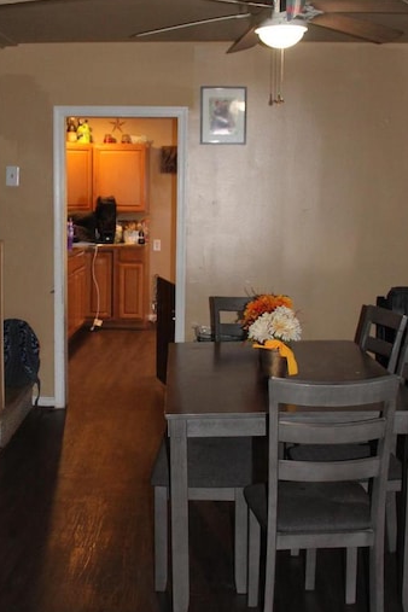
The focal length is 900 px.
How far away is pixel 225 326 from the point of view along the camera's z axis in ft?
17.0

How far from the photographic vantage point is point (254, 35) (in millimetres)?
4111

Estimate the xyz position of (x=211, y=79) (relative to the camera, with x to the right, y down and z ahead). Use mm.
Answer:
(52, -1590, 6315)

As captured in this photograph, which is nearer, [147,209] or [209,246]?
[209,246]

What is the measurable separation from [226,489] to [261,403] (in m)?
0.36

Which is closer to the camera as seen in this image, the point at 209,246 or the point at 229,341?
the point at 229,341

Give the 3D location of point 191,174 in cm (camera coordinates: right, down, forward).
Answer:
(-9, -94, 640)

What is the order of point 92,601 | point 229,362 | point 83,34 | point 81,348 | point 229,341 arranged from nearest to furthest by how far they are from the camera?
point 92,601 → point 229,362 → point 229,341 → point 83,34 → point 81,348

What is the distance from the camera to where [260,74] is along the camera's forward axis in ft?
20.8

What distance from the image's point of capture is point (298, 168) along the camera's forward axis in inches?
254

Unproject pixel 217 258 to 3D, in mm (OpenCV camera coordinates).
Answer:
(97, -340, 6511)

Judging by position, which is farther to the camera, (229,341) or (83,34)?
(83,34)

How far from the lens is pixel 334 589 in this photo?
361 cm

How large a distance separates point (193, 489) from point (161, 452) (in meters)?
0.32

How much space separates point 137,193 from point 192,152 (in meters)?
3.56

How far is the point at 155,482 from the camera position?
3.38m

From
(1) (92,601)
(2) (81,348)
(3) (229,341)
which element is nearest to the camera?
(1) (92,601)

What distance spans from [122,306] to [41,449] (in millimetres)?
4696

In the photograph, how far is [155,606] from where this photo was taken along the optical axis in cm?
341

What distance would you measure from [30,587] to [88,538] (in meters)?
0.54

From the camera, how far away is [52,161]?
6.36 m

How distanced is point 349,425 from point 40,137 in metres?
4.14

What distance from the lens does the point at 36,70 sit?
20.7 feet
